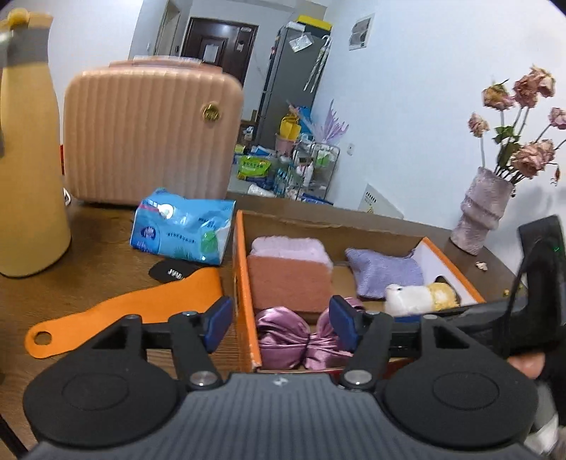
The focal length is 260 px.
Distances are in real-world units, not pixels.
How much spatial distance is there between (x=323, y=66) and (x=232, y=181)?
1.643 metres

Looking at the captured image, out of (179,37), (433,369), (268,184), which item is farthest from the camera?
(179,37)

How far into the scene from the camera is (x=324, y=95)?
7.819 ft

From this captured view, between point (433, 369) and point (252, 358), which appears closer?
point (433, 369)

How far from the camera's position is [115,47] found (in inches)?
62.25

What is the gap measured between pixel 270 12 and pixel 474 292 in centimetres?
483.3

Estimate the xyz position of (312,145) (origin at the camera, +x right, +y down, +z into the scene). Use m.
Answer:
(0.227, -0.689, 1.927)

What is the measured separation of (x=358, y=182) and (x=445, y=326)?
172.6cm

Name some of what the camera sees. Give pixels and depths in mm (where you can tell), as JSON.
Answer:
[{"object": "pink satin bow", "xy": [301, 338], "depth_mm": 226}, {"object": "orange-edged cardboard box", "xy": [242, 269], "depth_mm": 235}, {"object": "orange strap", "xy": [124, 311]}, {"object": "pink suitcase", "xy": [149, 131], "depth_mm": 335}, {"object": "yellow jug", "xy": [25, 166]}, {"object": "blue tissue pack", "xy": [184, 226], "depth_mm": 314}]

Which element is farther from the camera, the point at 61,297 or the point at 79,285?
the point at 79,285

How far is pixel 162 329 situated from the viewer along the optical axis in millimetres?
90

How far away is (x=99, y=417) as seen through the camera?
0.036 meters

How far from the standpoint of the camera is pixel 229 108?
0.349 m

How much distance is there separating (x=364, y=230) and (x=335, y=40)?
9.037 feet

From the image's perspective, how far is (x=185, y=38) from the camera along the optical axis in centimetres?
324.1

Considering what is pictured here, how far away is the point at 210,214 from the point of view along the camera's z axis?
33.2cm

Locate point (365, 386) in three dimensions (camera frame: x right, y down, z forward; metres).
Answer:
(0.021, 0.037, 0.056)

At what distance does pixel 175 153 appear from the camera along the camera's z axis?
1.198 ft
